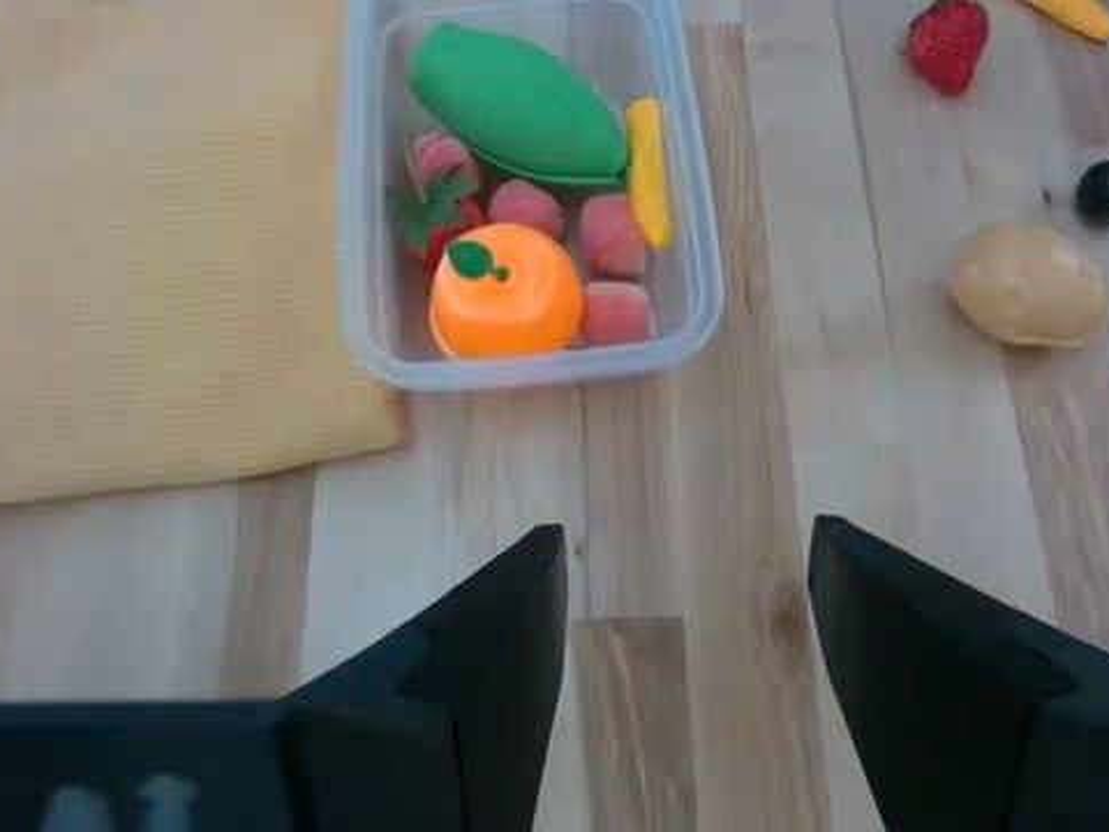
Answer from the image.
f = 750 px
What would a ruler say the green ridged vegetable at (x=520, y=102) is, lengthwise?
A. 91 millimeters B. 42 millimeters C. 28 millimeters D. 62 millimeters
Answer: A
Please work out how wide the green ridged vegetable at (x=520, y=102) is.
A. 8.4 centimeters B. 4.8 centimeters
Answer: B
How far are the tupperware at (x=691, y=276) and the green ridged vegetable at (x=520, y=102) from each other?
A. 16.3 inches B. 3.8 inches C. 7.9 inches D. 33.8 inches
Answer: B
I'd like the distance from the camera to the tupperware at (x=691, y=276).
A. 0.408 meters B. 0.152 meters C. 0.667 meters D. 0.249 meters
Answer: D
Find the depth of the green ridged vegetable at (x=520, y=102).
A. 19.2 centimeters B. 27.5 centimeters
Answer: B
